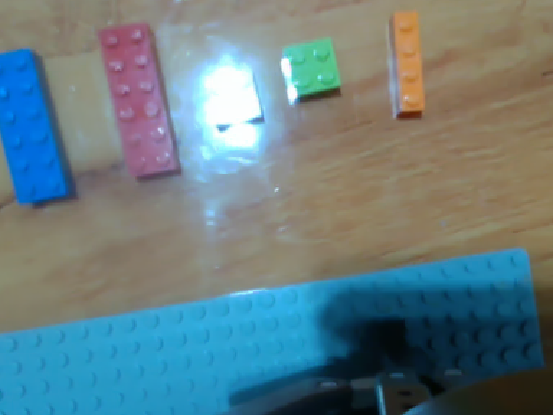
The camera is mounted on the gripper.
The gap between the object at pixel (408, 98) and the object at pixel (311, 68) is 1.7 centimetres.
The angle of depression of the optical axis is 89°.
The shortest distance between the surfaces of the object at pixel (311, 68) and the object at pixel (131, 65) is 4.0 centimetres.
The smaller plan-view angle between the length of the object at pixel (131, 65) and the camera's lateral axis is 79°.
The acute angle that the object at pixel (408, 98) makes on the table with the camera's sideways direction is 86°.
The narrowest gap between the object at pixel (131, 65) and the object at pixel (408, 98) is 7.3 centimetres.
